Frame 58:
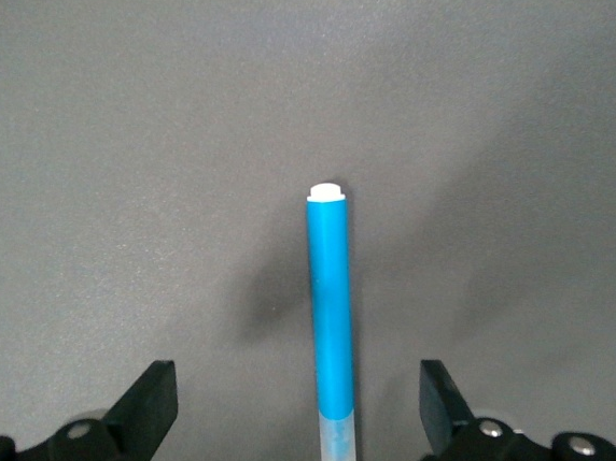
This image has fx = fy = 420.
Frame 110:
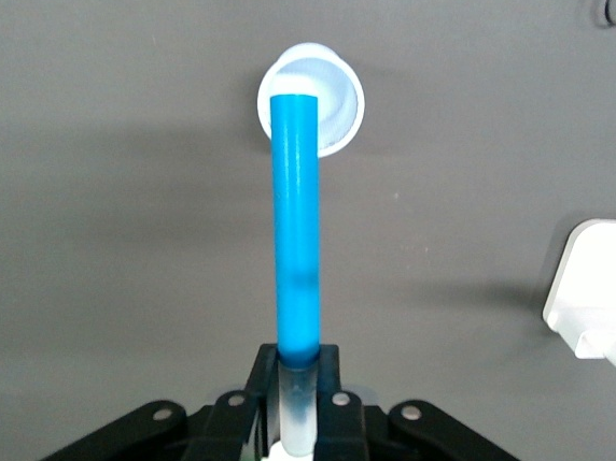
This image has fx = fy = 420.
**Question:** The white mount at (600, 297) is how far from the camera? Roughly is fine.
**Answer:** About 542 millimetres.

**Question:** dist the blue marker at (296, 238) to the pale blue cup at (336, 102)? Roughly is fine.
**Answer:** About 324 millimetres.

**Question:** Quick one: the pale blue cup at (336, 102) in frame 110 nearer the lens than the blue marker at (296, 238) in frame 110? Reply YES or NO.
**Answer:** NO.

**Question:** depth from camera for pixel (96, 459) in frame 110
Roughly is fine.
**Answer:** About 95 millimetres.

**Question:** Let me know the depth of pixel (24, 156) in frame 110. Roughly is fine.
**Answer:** About 480 millimetres.

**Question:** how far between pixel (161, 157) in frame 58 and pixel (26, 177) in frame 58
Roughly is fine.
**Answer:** About 58 millimetres.

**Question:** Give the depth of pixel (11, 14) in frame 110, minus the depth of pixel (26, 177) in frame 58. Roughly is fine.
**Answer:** 238 millimetres.

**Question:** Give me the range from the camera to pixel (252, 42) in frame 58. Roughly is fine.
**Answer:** About 165 millimetres.

